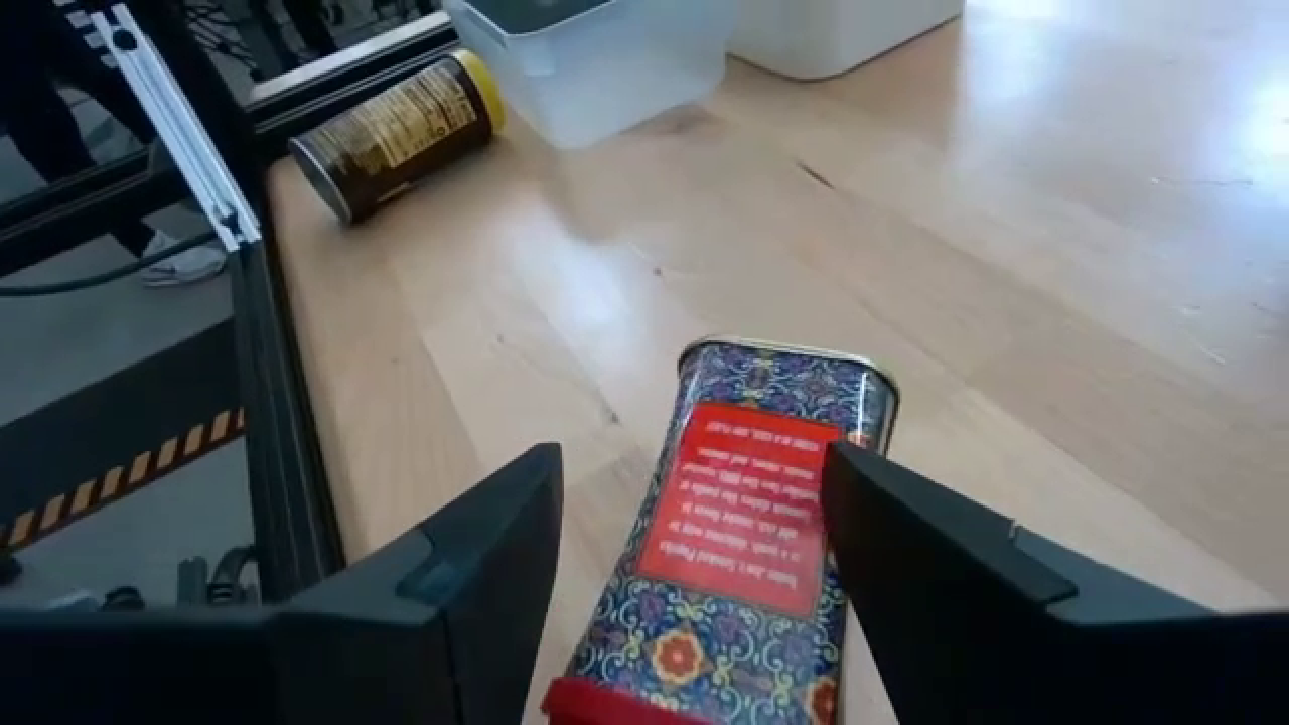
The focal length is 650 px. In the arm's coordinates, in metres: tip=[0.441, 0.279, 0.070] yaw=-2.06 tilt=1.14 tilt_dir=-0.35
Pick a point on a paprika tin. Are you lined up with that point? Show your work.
Paprika tin: pixel (750, 528)
Where the gripper would land, going straight down: (710, 494)
Gap right in the image ≈ 0.006 m
Gap up in the image ≈ -0.007 m
Image right, in the arm's axes = (cos(yaw), sin(yaw)) = (cos(-2.06), sin(-2.06)) = (-0.470, -0.883)
Image up, in the arm's axes = (-sin(yaw), cos(yaw)) = (0.883, -0.470)
Move = gap right × image right + gap up × image up = 0.006 × (-0.470, -0.883) + (-0.007) × (0.883, -0.470) = (-0.009, -0.002) m
Goal = tip + move = (0.441, 0.279) + (-0.009, -0.002) = (0.432, 0.277) m
Length of the move = √((-0.009)² + (-0.002)²) = 0.009 m
Lined up (within 0.02 m)? 0.009 < 0.02, so yes
